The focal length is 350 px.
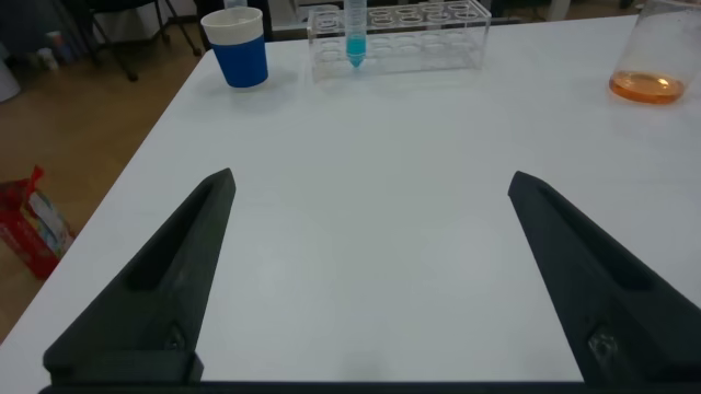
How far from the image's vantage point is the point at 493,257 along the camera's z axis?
26.7cm

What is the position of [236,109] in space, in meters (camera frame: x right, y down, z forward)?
(-0.139, -0.111, 0.453)

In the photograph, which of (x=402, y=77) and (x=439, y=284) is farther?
(x=402, y=77)

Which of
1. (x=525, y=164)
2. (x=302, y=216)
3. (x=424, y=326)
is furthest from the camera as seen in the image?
(x=525, y=164)

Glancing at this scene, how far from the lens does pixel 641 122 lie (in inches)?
15.03

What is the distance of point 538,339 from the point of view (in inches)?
8.72

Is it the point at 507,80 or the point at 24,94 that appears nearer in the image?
the point at 507,80

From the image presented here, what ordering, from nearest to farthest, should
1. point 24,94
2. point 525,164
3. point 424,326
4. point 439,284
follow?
point 424,326
point 439,284
point 525,164
point 24,94

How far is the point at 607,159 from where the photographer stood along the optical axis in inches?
13.42

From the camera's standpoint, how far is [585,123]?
1.267 feet

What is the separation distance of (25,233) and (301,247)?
115.3 centimetres

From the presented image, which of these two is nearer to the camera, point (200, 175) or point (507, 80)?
point (200, 175)

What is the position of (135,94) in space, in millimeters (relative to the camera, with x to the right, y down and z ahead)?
(-1279, -621, 2145)

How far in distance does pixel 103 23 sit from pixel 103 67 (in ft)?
1.489

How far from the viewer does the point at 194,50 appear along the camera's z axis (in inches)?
100.59

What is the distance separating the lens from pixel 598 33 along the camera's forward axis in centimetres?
56.4

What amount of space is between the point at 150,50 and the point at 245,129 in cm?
285.1

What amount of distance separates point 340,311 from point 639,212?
25.9cm

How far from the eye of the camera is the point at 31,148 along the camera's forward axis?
5.838ft

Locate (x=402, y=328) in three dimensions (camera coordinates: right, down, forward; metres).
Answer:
(0.038, 0.087, 0.232)

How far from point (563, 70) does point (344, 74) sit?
0.985 ft

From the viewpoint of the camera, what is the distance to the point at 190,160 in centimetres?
38.0

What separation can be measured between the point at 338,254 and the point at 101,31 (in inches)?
102.98
